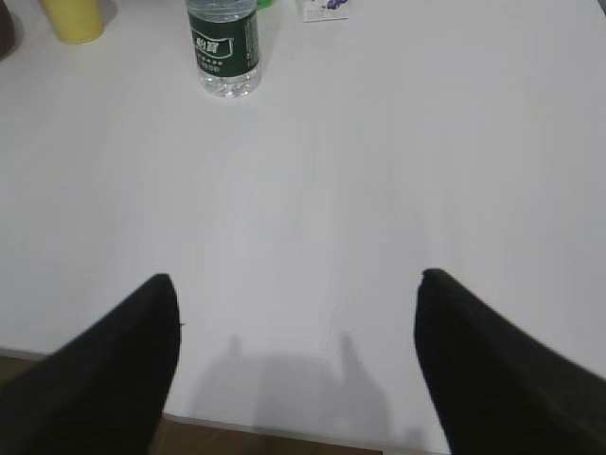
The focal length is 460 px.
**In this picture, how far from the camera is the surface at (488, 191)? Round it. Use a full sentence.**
The surface at (488, 191) sits 36 cm from the camera.

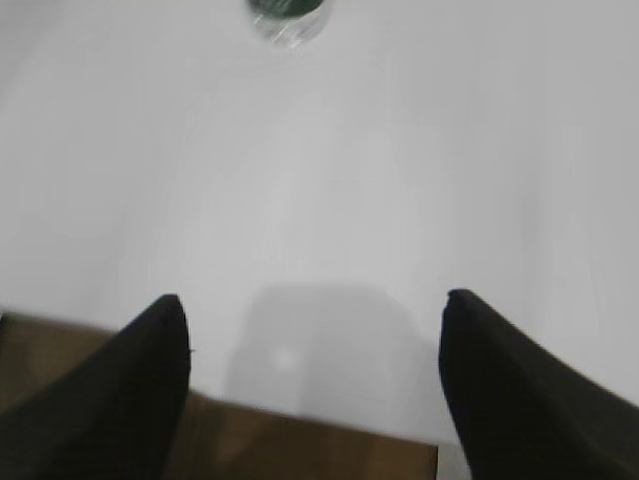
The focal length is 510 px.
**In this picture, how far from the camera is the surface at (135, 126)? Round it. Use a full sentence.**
The surface at (135, 126) sits 32 cm from the camera.

